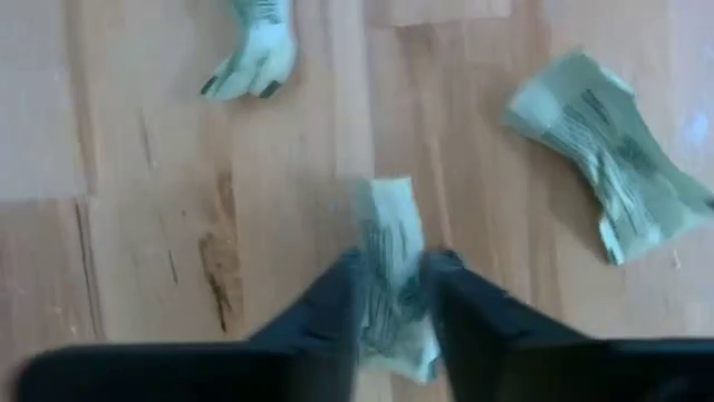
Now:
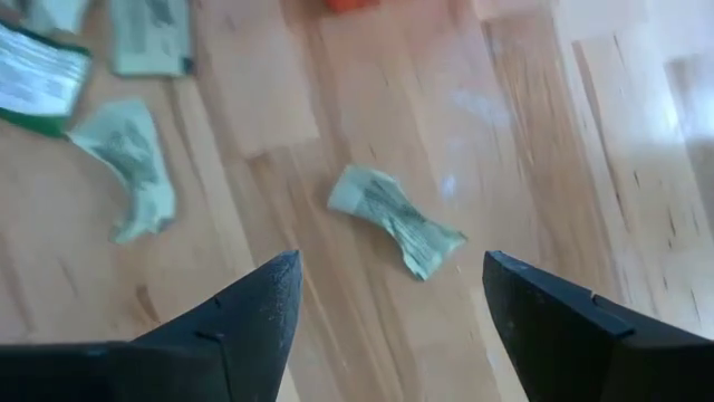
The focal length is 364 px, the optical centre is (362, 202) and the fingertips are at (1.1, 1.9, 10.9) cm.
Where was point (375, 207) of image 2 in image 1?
[579, 131]
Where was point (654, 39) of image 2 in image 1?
out of view
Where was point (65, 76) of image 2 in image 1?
out of view
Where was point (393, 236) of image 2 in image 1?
[594, 184]
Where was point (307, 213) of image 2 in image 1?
[464, 123]
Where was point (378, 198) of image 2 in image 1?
[584, 120]
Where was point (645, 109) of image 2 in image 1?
out of view
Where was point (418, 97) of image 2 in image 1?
out of view
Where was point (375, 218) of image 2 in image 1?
[576, 148]
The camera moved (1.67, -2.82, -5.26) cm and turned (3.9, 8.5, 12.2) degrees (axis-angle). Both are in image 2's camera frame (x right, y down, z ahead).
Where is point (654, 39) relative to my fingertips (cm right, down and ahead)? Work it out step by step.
Same point in image 1: out of view, so can't triangulate
Depth by eye ≈ 18.5 cm
Right of the camera ≈ 15.0 cm
Down from the camera ≈ -8.4 cm
From the fingertips = (right, down, depth) - fingertips = (15.0, -8.4, 18.5) - (1.1, 1.9, 10.9) = (13.9, -10.3, 7.6) cm
Between the fingers? no
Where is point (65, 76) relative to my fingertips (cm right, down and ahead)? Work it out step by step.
Same point in image 1: out of view, so can't triangulate
Depth by eye ≈ 14.3 cm
Right of the camera = (x - centre x) * depth / focal length = (65 - 362) * 14.3 / 364 = -11.7 cm
Down from the camera = (y - centre y) * depth / focal length = (76 - 202) * 14.3 / 364 = -5.0 cm
From the fingertips = (right, down, depth) - fingertips = (-11.7, -5.0, 14.3) - (1.1, 1.9, 10.9) = (-12.8, -6.9, 3.4) cm
Between the fingers? no
